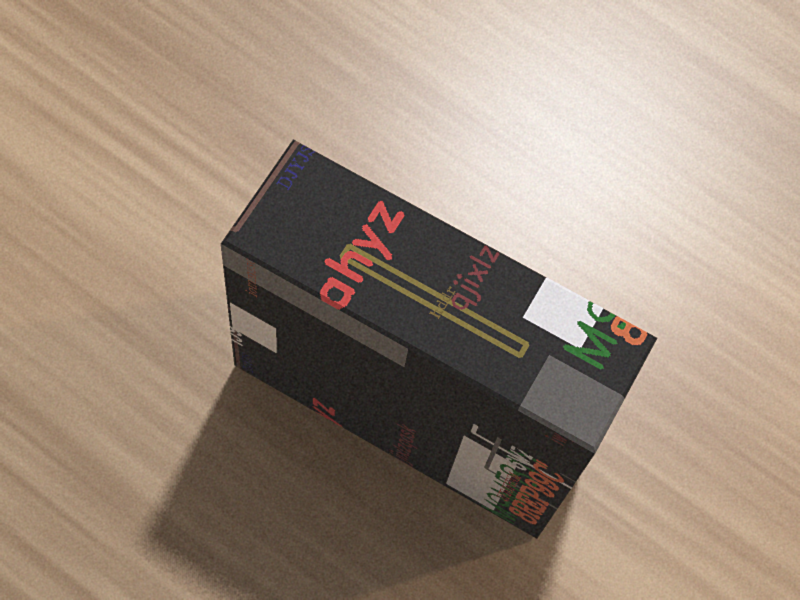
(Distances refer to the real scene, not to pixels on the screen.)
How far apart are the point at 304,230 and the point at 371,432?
6.8 cm

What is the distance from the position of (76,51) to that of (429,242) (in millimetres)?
139

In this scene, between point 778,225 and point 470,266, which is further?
point 778,225

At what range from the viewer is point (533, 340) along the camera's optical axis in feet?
0.909

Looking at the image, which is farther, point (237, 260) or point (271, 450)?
point (271, 450)

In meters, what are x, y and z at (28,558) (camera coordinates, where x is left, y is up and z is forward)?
(0.083, -0.058, 0.326)

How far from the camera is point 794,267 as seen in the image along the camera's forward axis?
366 millimetres

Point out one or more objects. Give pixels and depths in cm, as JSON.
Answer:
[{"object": "box", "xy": [424, 338], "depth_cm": 27.6}]

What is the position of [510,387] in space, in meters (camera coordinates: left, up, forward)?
(-0.021, -0.016, 0.273)

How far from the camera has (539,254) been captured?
1.191 feet

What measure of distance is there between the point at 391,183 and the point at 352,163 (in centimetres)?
1.1

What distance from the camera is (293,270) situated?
0.279 metres

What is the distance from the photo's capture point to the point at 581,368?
275mm

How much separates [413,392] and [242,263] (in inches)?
1.72

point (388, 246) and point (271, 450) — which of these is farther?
point (271, 450)

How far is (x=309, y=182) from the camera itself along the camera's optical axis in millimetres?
286

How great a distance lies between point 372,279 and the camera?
0.917 feet

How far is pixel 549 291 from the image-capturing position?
28.1 cm
